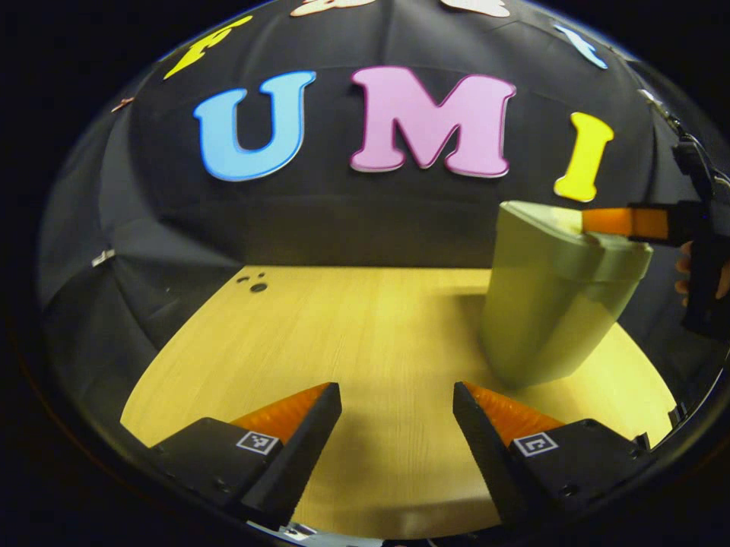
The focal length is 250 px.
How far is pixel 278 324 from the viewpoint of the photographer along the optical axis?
20.10 inches

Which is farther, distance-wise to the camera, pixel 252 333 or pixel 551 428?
pixel 252 333

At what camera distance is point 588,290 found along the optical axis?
17.8 centimetres

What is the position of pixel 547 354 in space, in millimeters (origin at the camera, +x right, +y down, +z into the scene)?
(246, 126, 247)

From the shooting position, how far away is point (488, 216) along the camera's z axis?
0.51m

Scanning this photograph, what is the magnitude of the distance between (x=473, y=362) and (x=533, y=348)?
0.480 feet

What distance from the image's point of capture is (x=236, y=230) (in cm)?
63.2

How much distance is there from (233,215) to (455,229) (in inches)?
23.72

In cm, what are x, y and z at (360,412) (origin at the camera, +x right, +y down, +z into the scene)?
(-1.3, 23.5, 30.9)

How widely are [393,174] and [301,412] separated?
0.53 m

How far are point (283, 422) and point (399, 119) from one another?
22.31 inches

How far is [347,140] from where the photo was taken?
1.517 feet

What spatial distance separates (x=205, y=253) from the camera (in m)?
0.67

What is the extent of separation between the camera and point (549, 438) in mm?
52

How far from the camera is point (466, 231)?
0.56 metres

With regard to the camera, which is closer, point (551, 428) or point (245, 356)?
point (551, 428)

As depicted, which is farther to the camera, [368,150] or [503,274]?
[368,150]

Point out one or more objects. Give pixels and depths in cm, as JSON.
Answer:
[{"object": "lid", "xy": [562, 231], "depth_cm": 17.1}, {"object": "garbage bin", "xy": [554, 304], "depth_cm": 20.4}, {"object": "wooden desktop", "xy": [334, 342], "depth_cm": 45.6}]
